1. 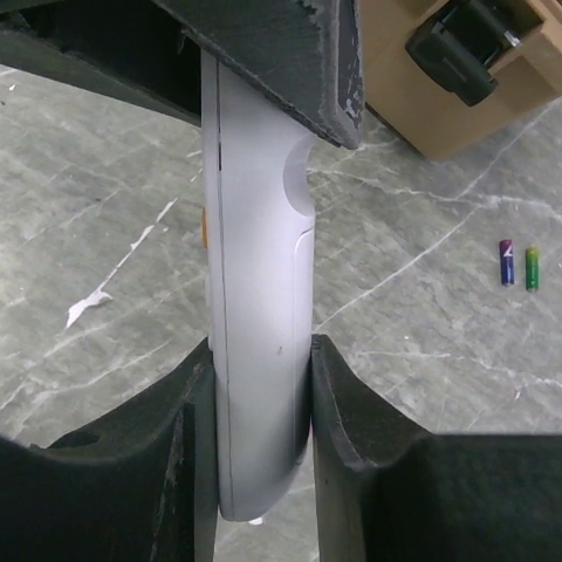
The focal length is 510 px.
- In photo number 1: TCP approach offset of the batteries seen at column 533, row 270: 242 mm.
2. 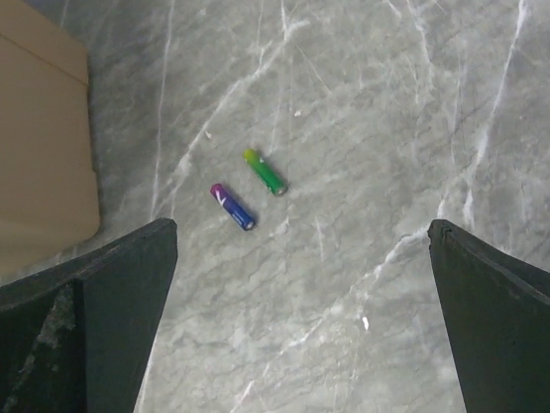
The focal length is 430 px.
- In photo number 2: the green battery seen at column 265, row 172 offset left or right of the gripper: 31 mm left.
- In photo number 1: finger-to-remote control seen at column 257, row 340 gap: 41 mm.
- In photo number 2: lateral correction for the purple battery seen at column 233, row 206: Left.
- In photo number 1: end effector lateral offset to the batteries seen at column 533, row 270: 243 mm right.
